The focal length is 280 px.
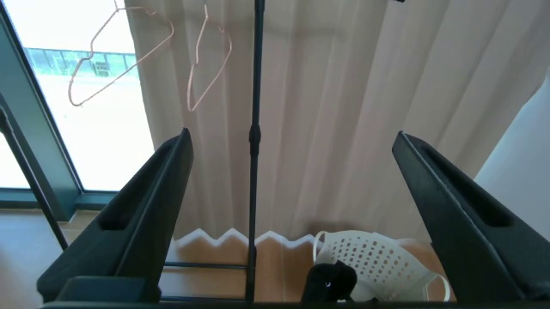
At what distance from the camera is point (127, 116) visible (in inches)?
50.31

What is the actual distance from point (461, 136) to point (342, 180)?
47.9 centimetres

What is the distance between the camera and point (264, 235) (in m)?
1.481

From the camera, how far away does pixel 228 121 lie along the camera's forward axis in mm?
1041

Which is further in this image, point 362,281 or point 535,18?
point 362,281

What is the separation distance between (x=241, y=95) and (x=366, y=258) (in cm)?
89.1

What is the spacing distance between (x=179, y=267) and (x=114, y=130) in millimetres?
724

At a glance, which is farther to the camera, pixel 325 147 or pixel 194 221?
pixel 194 221

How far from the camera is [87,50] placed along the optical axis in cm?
107.2

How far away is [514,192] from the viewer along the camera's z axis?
3.566 feet

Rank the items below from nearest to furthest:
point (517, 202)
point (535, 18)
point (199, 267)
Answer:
point (535, 18), point (517, 202), point (199, 267)

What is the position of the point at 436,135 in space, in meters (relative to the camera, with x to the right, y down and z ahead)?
(0.605, -0.078, 1.049)

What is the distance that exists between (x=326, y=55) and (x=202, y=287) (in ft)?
3.551

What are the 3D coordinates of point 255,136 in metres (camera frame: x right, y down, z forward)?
(-0.053, -0.052, 0.769)

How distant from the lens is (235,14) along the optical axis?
2.437 feet

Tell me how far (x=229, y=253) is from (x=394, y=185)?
0.844 m

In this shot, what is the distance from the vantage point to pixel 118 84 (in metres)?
1.166

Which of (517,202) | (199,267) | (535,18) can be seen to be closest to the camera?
(535,18)

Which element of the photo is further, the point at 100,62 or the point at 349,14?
the point at 100,62

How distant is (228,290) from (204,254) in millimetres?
214

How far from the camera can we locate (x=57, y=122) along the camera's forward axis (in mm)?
1321

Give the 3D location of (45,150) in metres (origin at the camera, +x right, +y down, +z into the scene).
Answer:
(-1.076, -0.025, 1.297)

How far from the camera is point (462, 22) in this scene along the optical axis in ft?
2.511
